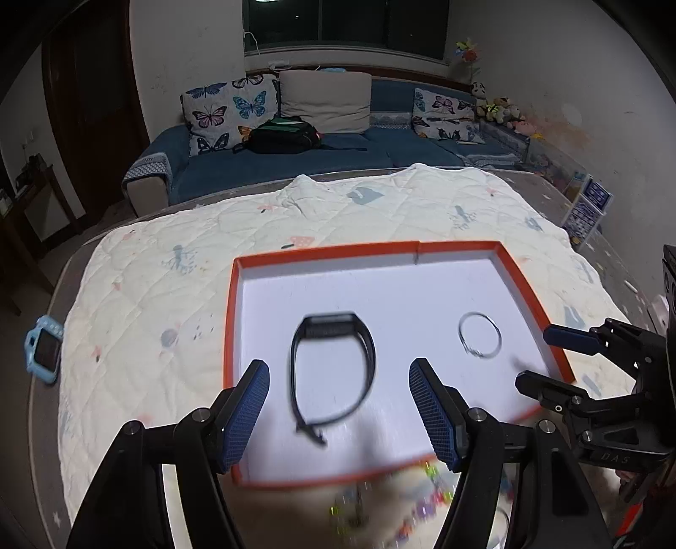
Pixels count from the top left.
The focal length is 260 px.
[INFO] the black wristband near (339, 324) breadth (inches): 2.5
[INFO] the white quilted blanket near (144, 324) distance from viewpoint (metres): 0.215
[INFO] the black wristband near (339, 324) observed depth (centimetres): 20.3
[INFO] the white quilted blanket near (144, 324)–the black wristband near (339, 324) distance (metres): 0.204
